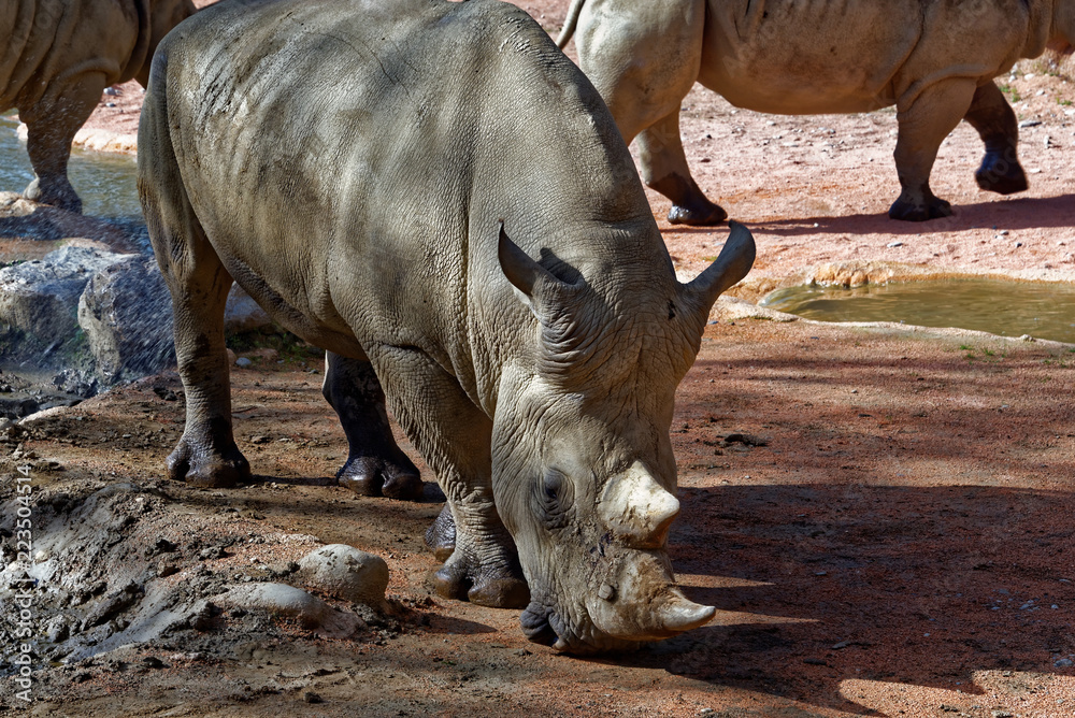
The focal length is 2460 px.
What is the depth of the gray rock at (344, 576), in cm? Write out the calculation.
Edges: (298, 562), (384, 592)
Physical size ≈ 30.7 cm
Size in pixels = √((384 − 298)² + (592 − 562)²) = 91 px
Depth = focal length × physical size ÷ size in pixels = 2460 × 30.7 ÷ 91 = 829.9 cm
